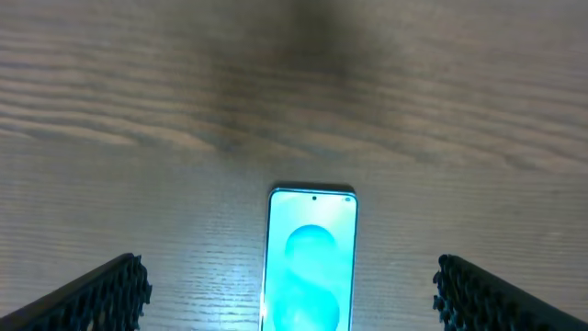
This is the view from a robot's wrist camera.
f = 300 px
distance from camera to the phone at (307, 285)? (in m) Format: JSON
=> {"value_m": 0.226}
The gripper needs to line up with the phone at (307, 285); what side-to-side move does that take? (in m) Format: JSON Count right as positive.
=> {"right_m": 0.009}
